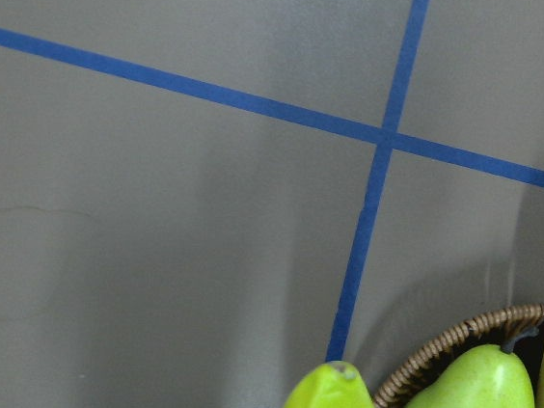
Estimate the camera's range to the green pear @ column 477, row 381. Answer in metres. Around 0.236 m
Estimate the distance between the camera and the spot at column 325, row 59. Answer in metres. Around 0.285 m
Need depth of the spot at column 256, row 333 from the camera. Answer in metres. Around 0.291 m
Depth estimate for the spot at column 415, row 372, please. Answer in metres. Around 0.258 m
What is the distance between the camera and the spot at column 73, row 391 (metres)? Around 0.291 m
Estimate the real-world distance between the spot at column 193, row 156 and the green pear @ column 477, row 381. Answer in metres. Around 0.209 m
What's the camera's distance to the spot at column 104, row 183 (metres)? Around 0.287 m
